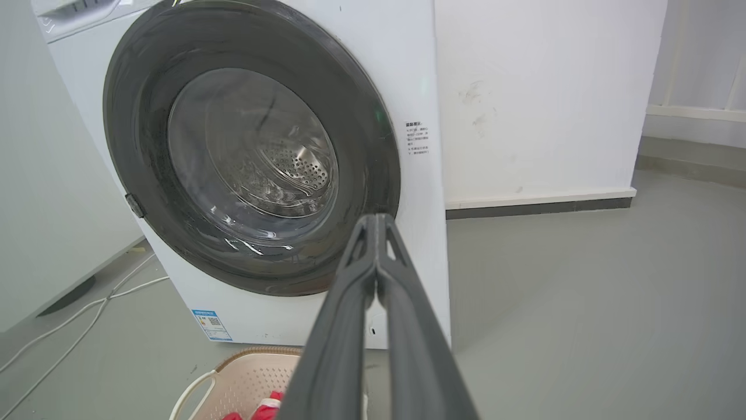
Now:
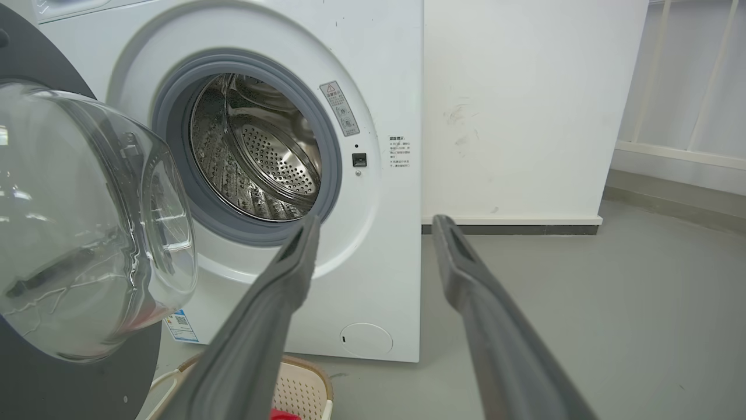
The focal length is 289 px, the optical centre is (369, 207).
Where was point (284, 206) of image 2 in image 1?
[303, 202]
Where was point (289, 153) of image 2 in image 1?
[303, 149]
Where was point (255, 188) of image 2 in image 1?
[273, 186]
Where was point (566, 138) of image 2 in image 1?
[592, 107]
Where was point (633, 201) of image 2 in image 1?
[667, 169]
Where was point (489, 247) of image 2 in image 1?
[515, 228]
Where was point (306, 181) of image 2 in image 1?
[323, 175]
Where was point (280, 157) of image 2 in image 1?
[295, 154]
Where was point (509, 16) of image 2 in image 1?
out of view
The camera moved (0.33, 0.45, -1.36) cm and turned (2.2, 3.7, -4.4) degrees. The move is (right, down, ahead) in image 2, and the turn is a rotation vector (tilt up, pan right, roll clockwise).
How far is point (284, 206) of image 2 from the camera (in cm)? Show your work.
Same point in image 1: (303, 202)
Lens distortion: small
Corrected for the turn = (303, 202) rotated by (-2.2, -3.7, 4.4) degrees = (283, 207)
Shift in x = 283 − 284 = -1 px, too small to triangulate
Depth by eye ≈ 87.2 cm
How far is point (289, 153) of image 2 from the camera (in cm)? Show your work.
Same point in image 1: (303, 149)
Lens distortion: small
Corrected for the turn = (303, 149) rotated by (-2.2, -3.7, 4.4) degrees = (288, 154)
Shift in x = 288 − 289 = -1 px, too small to triangulate
Depth by eye ≈ 86.7 cm
